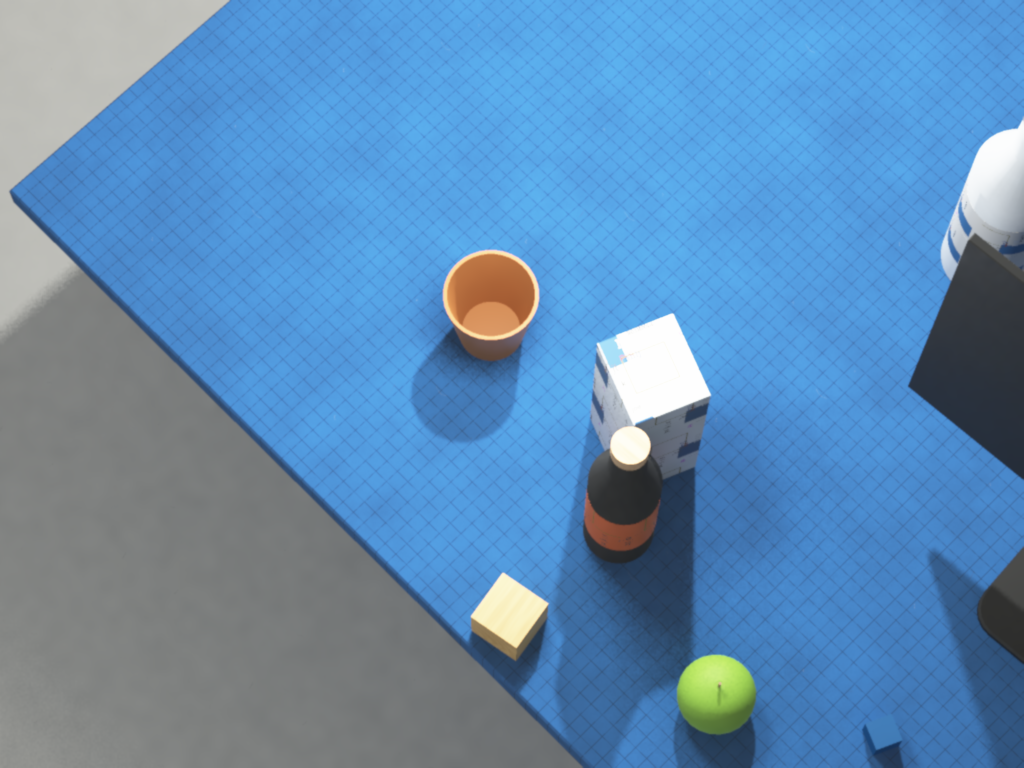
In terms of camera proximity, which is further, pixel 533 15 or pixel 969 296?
pixel 533 15

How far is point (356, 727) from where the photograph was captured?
10.183 feet

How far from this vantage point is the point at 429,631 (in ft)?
10.296

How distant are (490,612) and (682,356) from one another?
0.270 m

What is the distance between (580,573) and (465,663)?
2.304ft

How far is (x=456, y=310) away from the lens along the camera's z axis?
2.483 metres

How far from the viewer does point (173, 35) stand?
336.7cm

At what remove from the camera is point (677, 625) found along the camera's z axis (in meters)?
2.433

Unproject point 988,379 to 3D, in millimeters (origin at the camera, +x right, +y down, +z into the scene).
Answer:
(365, -3, 2235)

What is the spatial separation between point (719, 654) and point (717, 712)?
8.2cm

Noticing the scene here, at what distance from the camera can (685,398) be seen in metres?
2.299

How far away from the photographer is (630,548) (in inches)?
94.88

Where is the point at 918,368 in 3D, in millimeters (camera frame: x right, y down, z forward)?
(323, -12, 2321)

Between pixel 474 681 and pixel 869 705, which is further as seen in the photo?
pixel 474 681

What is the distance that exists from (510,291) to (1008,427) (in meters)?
0.459

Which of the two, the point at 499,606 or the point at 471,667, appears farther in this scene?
the point at 471,667

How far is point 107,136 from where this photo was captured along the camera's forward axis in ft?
8.449
